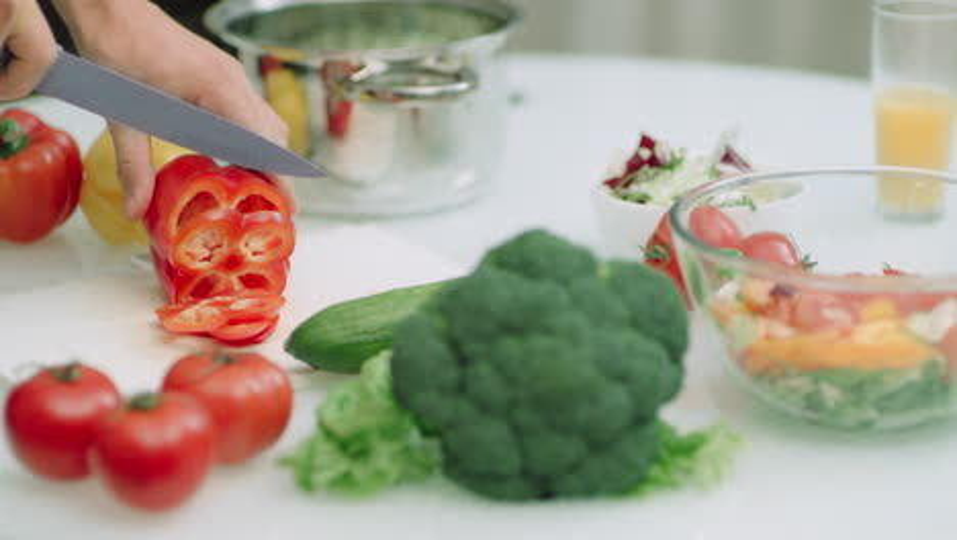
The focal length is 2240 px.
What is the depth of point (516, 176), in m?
1.685
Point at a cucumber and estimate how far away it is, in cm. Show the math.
Pixel: (354, 328)
Edges: (295, 356), (444, 285)
Apparent span = sqrt((444 - 295)**2 + (356 - 285)**2) = 165 px
Actual span ~ 9.5 cm
Depth = focal length * actual span / apparent span = 2240 * 9.5 / 165 = 129.0 cm
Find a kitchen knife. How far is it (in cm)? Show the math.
Pixel: (164, 117)
Edges: (5, 52), (324, 174)
Apparent span = sqrt((324 - 5)**2 + (174 - 52)**2) = 342 px
Actual span ~ 21.3 cm
Depth = focal length * actual span / apparent span = 2240 * 21.3 / 342 = 139.5 cm
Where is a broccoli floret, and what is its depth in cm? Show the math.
Pixel: (544, 371)
Edges: (397, 399), (686, 342)
Apparent span = sqrt((686 - 397)**2 + (399 - 342)**2) = 295 px
Actual span ~ 14.9 cm
Depth = focal length * actual span / apparent span = 2240 * 14.9 / 295 = 113.1 cm
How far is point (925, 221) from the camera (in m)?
1.386
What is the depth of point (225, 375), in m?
1.161
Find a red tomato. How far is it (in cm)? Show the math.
Pixel: (236, 399)
Edges: (183, 356), (281, 434)
Apparent span = sqrt((281 - 183)**2 + (434 - 356)**2) = 125 px
Actual span ~ 6.5 cm
Depth = focal length * actual span / apparent span = 2240 * 6.5 / 125 = 116.5 cm
